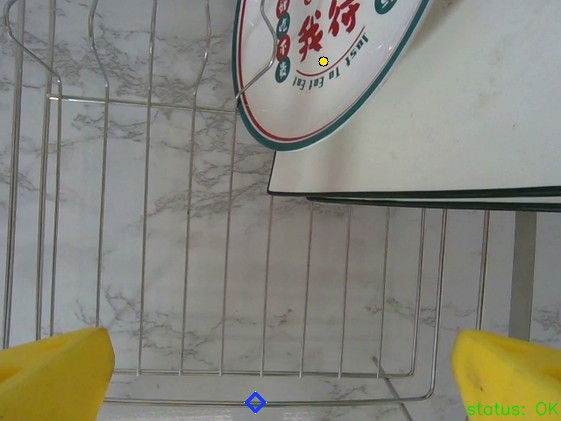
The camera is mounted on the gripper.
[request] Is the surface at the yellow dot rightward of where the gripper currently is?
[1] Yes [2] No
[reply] [1]
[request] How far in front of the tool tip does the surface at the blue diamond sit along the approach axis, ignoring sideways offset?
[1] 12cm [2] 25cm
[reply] [1]
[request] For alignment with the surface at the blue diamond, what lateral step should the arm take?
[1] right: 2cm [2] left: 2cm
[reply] [2]
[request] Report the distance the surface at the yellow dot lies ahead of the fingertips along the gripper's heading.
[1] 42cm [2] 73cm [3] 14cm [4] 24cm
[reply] [3]
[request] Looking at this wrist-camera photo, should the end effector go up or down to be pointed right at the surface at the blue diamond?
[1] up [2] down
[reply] [2]
